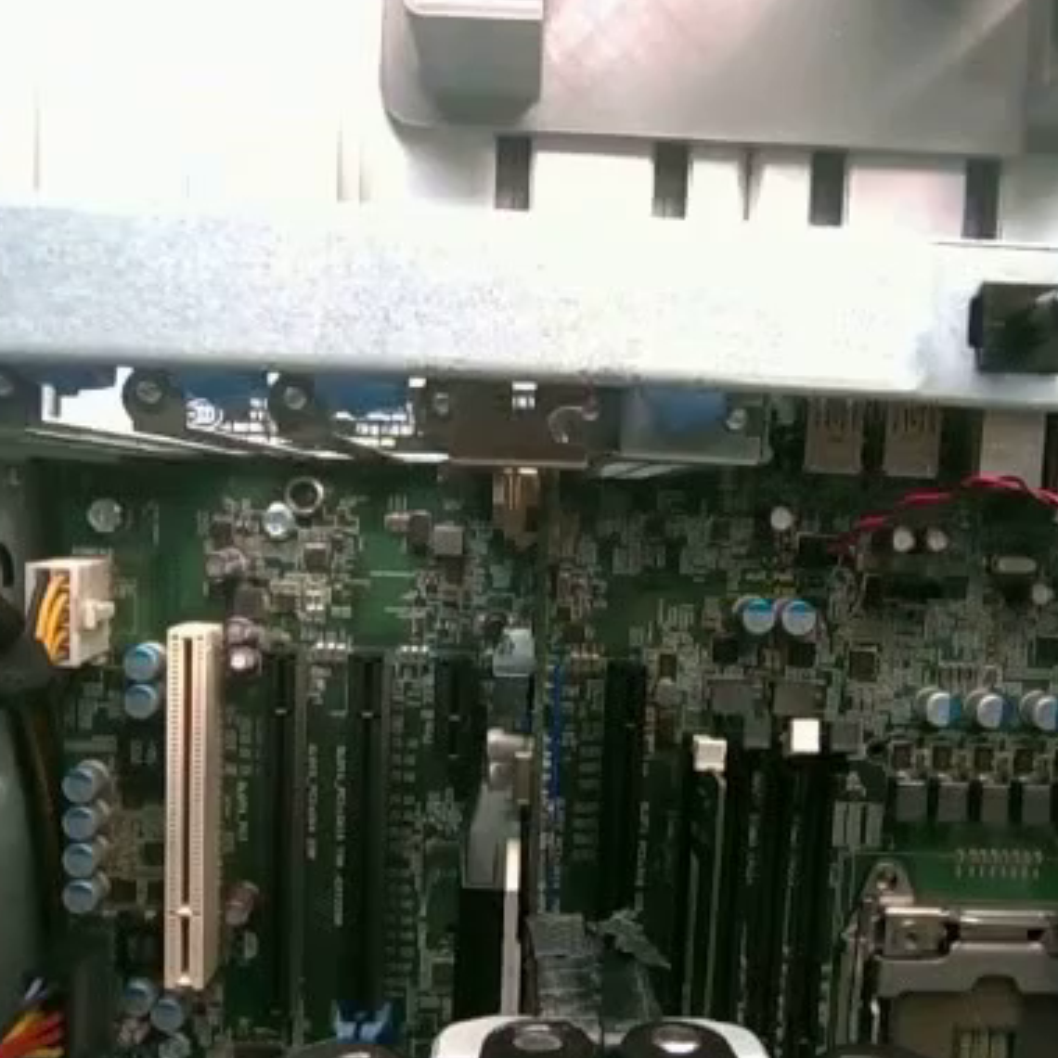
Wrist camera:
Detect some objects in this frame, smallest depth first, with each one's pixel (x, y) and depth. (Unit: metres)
1. white power connector: [90, 580]; 0.249 m
2. white expansion slot: [193, 922]; 0.257 m
3. blue cylindrical capacitor: [146, 661]; 0.258 m
4. blue cylindrical capacitor: [140, 700]; 0.258 m
5. blue cylindrical capacitor: [79, 822]; 0.260 m
6. blue cylindrical capacitor: [90, 778]; 0.260 m
7. blue cylindrical capacitor: [82, 858]; 0.261 m
8. blue cylindrical capacitor: [84, 895]; 0.262 m
9. black memory slot: [625, 680]; 0.263 m
10. black memory slot: [282, 775]; 0.264 m
11. black memory slot: [769, 778]; 0.265 m
12. black memory slot: [730, 903]; 0.267 m
13. black memory slot: [691, 939]; 0.268 m
14. black memory slot: [363, 975]; 0.271 m

